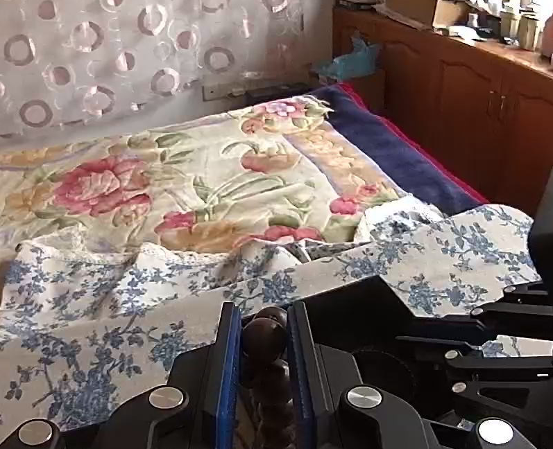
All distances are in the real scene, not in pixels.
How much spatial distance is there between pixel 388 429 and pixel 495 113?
161.0 cm

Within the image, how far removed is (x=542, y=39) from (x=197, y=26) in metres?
1.55

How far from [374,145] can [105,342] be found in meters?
1.05

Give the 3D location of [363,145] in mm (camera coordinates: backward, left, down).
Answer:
(-1242, -262, -233)

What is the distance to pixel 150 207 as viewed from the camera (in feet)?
3.29

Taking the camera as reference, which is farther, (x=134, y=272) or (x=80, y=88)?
(x=80, y=88)

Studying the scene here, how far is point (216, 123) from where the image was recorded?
1.36m

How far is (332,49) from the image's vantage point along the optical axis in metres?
2.23

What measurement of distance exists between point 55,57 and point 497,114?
188.3cm

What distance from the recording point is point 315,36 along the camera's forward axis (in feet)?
7.01

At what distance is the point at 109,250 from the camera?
2.850 ft

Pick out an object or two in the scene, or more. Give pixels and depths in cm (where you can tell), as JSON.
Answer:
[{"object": "brown wooden bead bracelet", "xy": [273, 404]}, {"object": "box", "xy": [356, 300], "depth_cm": 32.3}]

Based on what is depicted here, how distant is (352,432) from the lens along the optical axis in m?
0.07

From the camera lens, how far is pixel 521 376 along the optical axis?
17.7cm

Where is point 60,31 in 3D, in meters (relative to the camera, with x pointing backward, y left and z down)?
(-1.605, 0.975, -0.867)

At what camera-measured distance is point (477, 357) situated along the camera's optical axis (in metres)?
0.20

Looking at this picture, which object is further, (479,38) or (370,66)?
(370,66)

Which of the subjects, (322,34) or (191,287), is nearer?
(191,287)
